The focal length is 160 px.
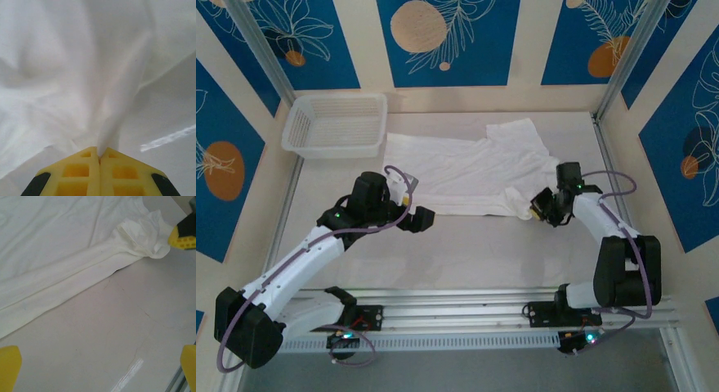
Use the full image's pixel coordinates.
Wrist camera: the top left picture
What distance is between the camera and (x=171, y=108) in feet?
0.39

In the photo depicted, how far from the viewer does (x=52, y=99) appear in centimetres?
17.9

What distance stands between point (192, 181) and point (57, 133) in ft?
0.49

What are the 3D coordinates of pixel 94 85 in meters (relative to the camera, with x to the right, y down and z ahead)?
(-0.003, -0.011, 0.145)

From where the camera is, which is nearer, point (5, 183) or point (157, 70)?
point (157, 70)

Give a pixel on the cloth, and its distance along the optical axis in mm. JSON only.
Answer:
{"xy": [121, 106], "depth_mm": 137}

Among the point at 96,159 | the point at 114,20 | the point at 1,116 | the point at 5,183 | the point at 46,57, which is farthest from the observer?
the point at 5,183

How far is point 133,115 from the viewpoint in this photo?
13.7 cm

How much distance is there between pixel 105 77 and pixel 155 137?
67mm

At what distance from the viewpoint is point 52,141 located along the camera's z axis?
8.42 inches

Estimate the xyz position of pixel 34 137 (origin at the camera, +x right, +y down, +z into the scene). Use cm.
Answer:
(-9.3, 5.7, 23.3)

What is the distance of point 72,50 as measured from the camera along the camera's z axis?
139mm

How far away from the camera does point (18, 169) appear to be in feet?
1.04

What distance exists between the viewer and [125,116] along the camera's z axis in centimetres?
14.2

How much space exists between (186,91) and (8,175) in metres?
0.41

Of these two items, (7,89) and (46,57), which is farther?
(7,89)

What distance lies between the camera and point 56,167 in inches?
2.71

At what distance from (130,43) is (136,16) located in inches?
0.69
